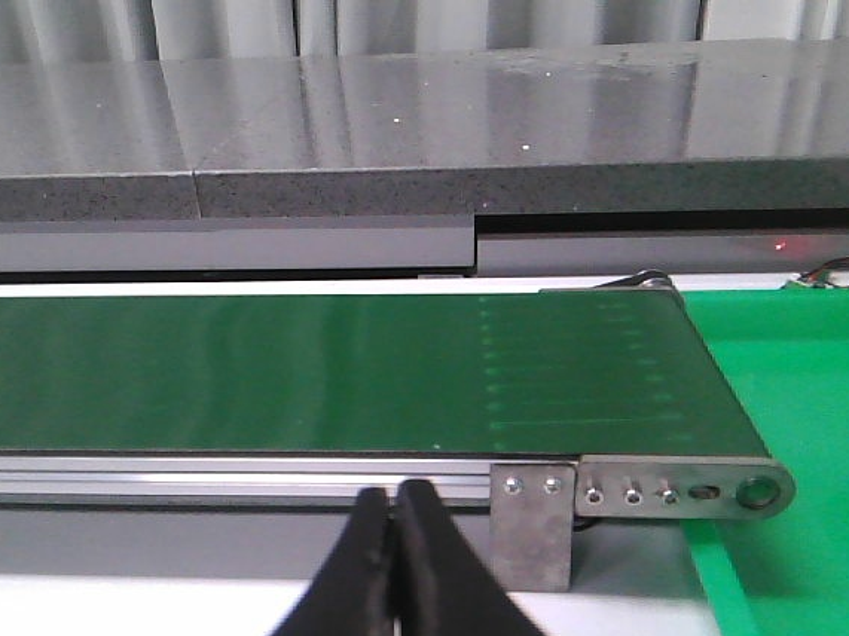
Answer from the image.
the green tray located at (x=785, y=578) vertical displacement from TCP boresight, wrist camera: down by 0.136 meters
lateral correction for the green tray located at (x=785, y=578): right
